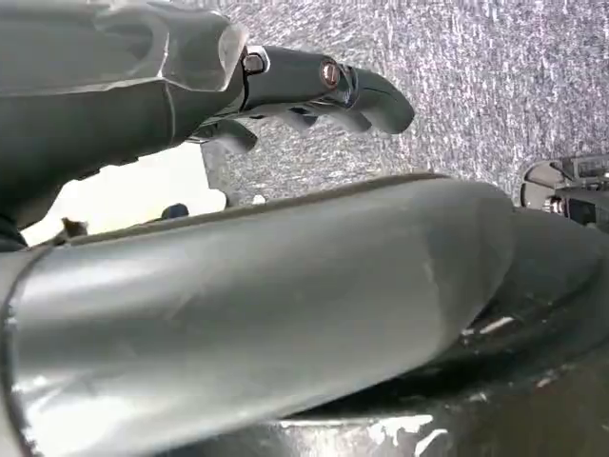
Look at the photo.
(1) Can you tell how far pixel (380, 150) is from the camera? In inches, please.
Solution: 30.0 in
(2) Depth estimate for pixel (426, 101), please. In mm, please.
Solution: 677 mm
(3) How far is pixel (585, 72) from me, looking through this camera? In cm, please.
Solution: 51.5 cm
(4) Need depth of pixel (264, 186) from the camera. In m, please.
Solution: 1.025 m
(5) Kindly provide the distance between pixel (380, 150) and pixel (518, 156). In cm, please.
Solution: 23.8 cm
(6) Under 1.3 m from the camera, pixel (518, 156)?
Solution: Yes
